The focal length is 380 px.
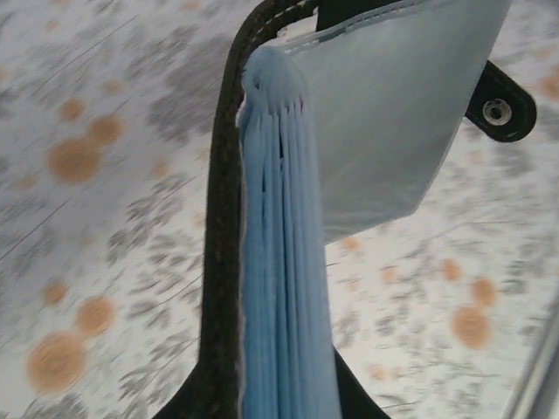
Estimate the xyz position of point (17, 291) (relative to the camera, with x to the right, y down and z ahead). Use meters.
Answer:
(-0.209, 0.065, 0.291)

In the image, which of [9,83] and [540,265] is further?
[540,265]

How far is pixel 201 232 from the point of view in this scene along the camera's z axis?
1.123 feet

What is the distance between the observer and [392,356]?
33.7 centimetres

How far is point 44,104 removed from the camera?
0.35 m

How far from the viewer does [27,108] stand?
34.6 centimetres

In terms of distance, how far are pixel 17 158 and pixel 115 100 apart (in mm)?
104

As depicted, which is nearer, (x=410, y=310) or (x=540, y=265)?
(x=410, y=310)

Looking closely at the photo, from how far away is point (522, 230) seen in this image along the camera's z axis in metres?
0.42

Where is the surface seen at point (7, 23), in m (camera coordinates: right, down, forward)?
(-0.280, -0.192, 0.374)

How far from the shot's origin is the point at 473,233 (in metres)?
0.40

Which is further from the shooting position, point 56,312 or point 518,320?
point 518,320

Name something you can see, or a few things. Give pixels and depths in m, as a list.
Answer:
- card holder [282,262]: 0.064 m

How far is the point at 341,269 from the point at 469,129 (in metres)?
0.25

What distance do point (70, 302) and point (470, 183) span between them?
1.358 feet

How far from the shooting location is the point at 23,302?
0.29 metres

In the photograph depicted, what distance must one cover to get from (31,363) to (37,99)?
23.9 cm

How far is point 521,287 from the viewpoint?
39.1 cm
